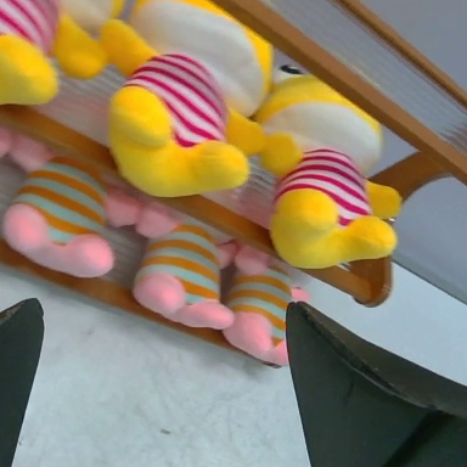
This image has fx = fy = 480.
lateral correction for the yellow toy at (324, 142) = right
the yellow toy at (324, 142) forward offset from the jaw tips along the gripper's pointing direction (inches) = 9.3
